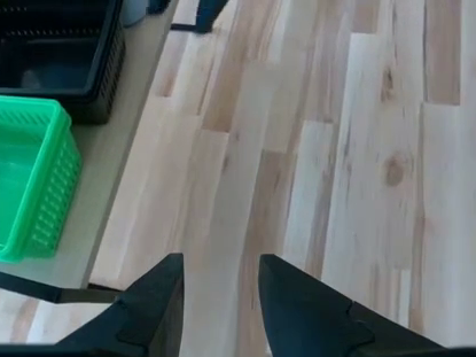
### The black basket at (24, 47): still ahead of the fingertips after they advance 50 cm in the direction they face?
Nope.

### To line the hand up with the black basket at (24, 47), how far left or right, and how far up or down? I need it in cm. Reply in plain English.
Just 19.0 cm to the left and 8.1 cm up.

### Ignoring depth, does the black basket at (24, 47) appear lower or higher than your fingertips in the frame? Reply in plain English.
In the frame, the black basket at (24, 47) appears higher than the fingertips.

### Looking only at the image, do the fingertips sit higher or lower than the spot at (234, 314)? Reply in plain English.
In the image, the fingertips appear higher than the spot at (234, 314).

